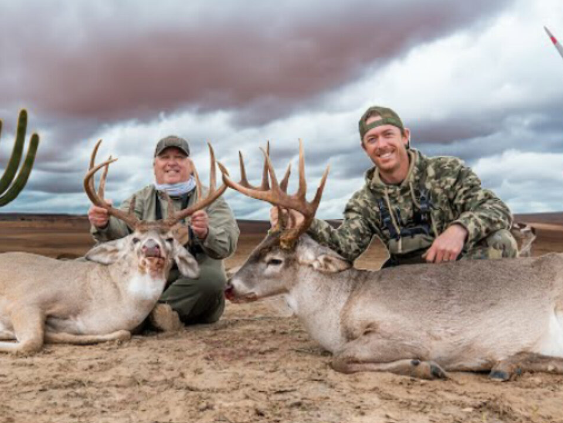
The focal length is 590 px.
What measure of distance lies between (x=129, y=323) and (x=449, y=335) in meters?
3.51

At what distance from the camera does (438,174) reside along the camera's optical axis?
6679 mm

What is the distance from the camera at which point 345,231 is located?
6683 millimetres

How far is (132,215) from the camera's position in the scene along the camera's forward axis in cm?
684

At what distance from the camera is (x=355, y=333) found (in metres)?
5.28

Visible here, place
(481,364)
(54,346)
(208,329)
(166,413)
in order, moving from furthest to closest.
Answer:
(208,329) → (54,346) → (481,364) → (166,413)

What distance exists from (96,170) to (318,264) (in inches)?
114

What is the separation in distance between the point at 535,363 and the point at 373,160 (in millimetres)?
2904

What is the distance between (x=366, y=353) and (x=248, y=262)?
153 cm

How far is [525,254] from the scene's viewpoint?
1312 centimetres

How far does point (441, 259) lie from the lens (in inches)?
225

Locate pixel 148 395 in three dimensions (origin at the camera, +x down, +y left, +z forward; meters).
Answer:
(1.36, 0.99, 4.36)

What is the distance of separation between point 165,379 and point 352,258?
271 centimetres

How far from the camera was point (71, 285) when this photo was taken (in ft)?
22.1

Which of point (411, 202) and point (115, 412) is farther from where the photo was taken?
point (411, 202)

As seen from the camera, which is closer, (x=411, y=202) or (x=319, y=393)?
(x=319, y=393)

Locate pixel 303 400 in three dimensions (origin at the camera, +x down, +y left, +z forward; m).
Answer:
(1.33, -0.16, 4.16)

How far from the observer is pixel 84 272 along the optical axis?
22.8 feet

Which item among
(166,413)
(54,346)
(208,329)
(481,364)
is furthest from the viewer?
(208,329)

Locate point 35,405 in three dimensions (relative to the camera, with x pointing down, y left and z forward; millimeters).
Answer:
(1366, 1738, 4145)

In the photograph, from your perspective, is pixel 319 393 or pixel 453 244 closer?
pixel 319 393

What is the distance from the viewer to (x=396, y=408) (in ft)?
13.1

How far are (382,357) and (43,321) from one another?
12.0ft
